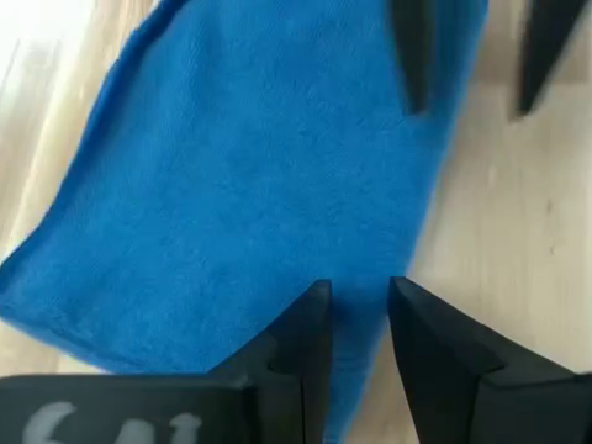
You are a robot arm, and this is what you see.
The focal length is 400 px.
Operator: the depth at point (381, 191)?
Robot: Depth: 5.2 inches.
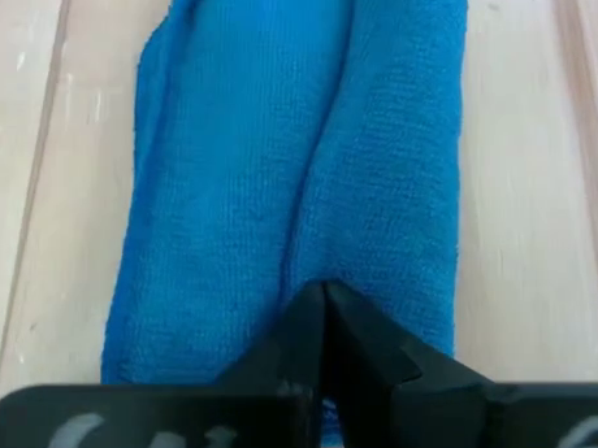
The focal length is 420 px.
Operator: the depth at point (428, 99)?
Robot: Depth: 4.4 inches.
